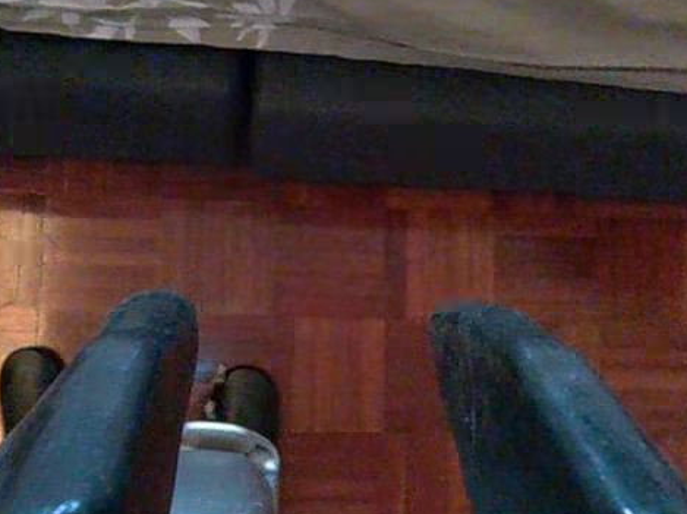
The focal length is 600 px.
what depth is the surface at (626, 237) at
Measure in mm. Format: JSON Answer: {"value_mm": 759}
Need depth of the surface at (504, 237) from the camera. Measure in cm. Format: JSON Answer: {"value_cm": 73.1}
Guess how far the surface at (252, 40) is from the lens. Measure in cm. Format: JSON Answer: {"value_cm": 41.8}
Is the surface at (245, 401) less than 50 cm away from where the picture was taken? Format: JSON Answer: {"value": false}
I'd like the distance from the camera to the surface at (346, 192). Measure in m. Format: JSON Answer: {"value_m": 0.710}
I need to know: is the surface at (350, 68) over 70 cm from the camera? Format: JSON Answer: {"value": false}
